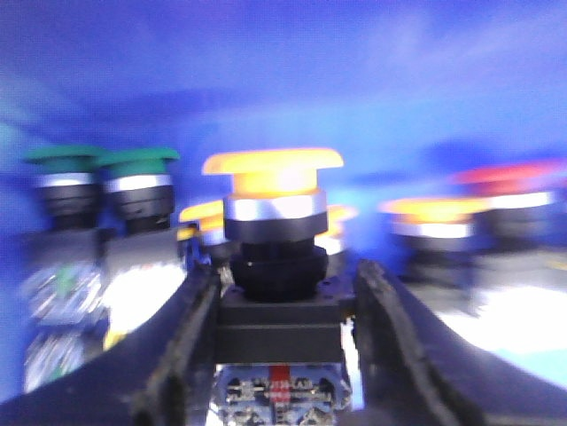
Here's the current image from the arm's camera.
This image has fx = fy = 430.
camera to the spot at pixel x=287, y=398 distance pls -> It's 0.110 m away.
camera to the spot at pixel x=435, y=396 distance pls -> It's 0.066 m away.
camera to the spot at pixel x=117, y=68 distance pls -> It's 0.158 m away.
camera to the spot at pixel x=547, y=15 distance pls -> It's 0.148 m away.
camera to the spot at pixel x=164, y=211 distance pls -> It's 0.209 m away.
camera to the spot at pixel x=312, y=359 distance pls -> It's 0.102 m away.
